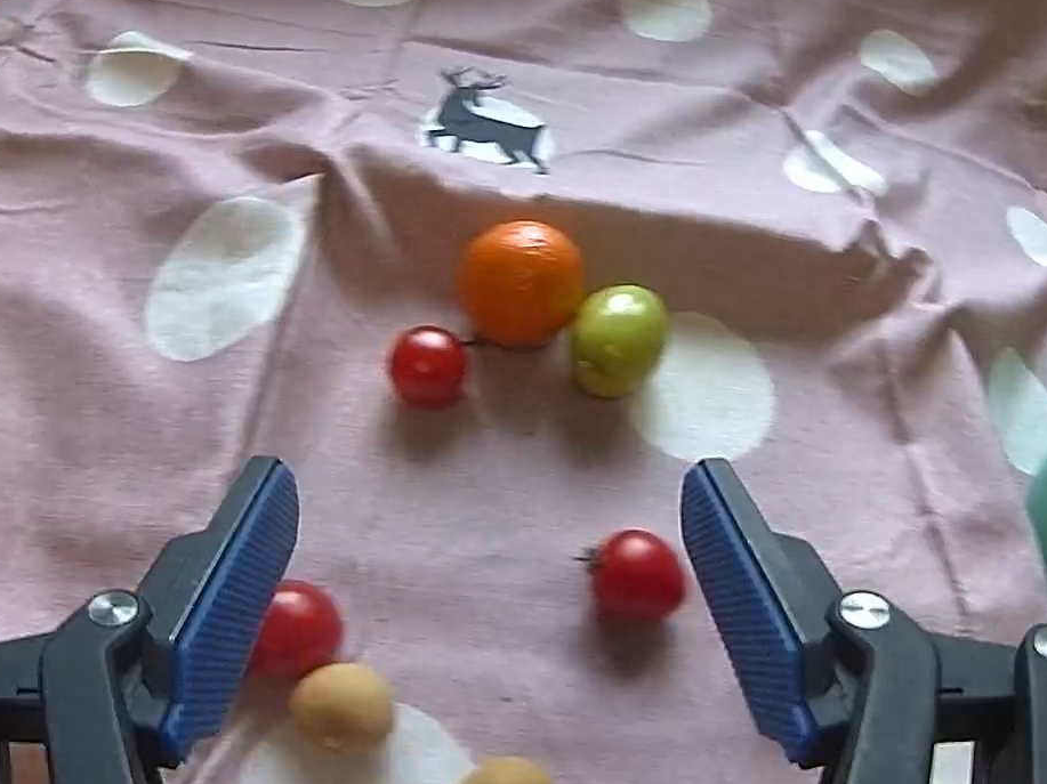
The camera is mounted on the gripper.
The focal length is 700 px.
**Which wording, closer to or farther from, turns 'the green fruit at (619, 340) is ___ the lens than the brown fruit at (343, 705)' into an incorrect statement?**
closer to

**Which horizontal direction in the image must a gripper holding the green fruit at (619, 340) go to deliver it to the brown fruit at (343, 705), right or left?**
left

**Measuring distance in pixels from the image's bottom edge, which of the brown fruit at (343, 705) or the green fruit at (619, 340) is farther?**
the green fruit

**Nudge the green fruit at (619, 340) a little rightward in the picture: are the brown fruit at (343, 705) and the green fruit at (619, 340) then closer together or further apart?**
further apart

